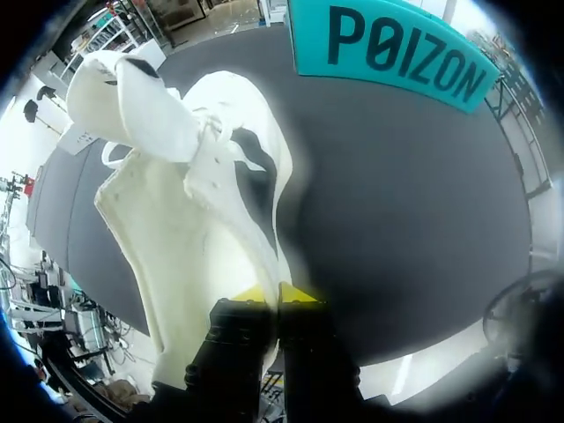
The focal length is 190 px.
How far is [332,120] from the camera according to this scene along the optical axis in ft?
0.682

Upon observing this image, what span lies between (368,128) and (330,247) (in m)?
0.159

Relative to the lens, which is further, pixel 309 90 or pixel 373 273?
pixel 309 90

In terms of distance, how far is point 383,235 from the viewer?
0.553ft

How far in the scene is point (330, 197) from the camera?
185 millimetres

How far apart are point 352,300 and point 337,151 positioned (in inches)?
6.41

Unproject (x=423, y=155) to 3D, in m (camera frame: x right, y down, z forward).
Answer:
(0.197, -0.077, 0.181)

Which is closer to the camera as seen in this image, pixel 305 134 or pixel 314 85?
pixel 305 134

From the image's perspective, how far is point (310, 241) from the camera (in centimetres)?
17.8

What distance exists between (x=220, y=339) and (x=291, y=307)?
36 mm

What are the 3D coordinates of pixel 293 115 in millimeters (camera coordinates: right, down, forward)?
(23, -127, 217)

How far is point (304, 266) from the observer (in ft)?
0.568

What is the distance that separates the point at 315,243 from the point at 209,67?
15.52 inches

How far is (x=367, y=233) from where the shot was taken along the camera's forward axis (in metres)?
0.172

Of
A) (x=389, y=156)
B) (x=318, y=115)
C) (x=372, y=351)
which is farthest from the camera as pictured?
(x=318, y=115)

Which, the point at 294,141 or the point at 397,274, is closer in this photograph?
the point at 397,274

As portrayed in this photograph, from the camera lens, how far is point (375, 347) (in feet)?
0.460

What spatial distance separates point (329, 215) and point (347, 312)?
101 mm

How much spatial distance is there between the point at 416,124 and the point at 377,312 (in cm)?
25.8

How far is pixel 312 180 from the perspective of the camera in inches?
7.57

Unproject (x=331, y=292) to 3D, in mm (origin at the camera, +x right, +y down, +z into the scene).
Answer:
(54, 76, 163)

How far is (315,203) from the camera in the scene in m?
0.186

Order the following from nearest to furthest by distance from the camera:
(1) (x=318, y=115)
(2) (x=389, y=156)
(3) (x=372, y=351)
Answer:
(3) (x=372, y=351) → (2) (x=389, y=156) → (1) (x=318, y=115)
